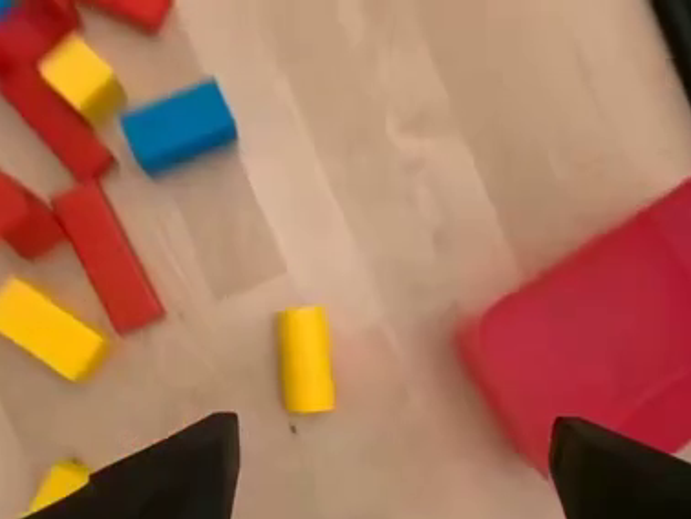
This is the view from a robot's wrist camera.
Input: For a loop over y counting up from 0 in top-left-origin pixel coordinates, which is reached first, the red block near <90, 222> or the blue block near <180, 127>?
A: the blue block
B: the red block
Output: A: the blue block
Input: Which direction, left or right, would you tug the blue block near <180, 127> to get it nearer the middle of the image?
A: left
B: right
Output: B: right
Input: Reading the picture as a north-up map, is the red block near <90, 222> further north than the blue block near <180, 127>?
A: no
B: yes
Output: A: no
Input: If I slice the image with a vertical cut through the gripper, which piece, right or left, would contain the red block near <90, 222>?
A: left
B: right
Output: A: left
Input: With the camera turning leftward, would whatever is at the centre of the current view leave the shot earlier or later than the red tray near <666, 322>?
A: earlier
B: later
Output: B: later
